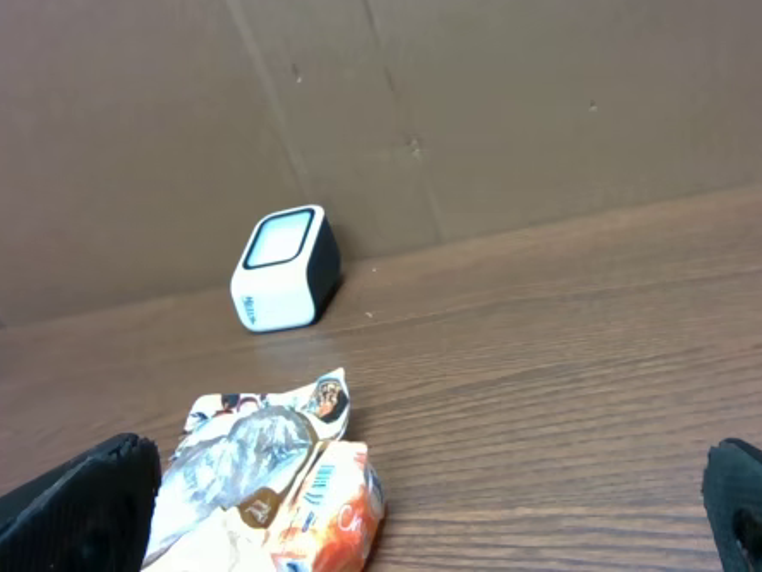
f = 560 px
Find the true width of the white barcode scanner. (Unit: mm) Return JSON.

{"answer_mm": 117}

Along the viewing direction, how far away is the white barcode scanner? (Unit: mm) Return JSON.

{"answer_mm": 555}

